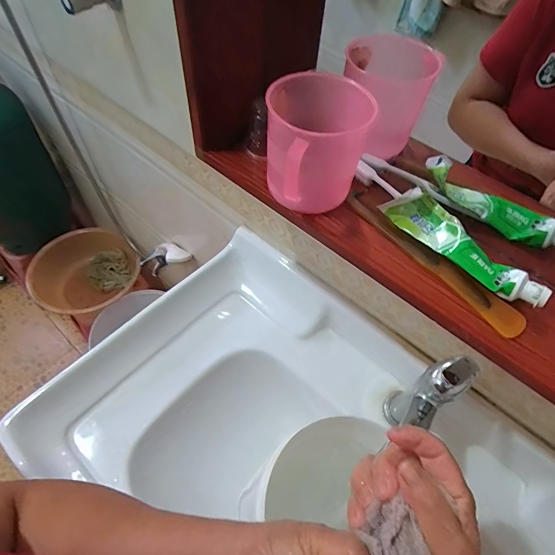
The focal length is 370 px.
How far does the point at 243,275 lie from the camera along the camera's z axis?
66.1cm

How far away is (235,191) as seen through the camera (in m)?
0.631

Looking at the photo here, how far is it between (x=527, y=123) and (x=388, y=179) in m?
0.424

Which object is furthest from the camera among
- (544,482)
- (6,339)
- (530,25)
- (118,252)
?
(6,339)

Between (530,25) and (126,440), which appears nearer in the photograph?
(126,440)

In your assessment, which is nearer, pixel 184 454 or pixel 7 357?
pixel 184 454

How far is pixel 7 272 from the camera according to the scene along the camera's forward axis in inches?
62.36

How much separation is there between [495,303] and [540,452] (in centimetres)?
33.5

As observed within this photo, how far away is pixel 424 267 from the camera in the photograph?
1.099 feet

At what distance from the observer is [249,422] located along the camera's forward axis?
1.912 ft

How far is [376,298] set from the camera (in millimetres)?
540

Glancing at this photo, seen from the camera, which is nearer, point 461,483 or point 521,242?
point 461,483

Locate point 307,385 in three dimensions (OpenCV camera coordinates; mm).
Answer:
(49, 178, 608)

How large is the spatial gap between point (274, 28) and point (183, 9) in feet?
0.400

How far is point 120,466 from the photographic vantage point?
515mm

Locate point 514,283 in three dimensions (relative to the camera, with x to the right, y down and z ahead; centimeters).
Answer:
(19.5, 0.5, 30.4)

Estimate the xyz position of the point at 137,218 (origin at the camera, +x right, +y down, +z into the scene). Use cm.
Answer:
(-47.4, -20.1, 125.2)

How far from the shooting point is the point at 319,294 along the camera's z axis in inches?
24.71

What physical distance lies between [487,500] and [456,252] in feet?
1.368

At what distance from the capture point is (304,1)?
39.7 cm

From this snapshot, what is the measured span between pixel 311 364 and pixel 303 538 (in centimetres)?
36.4

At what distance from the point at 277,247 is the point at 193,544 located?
17.59 inches

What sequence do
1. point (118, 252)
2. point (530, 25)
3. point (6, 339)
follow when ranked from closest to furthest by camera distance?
point (530, 25) < point (118, 252) < point (6, 339)
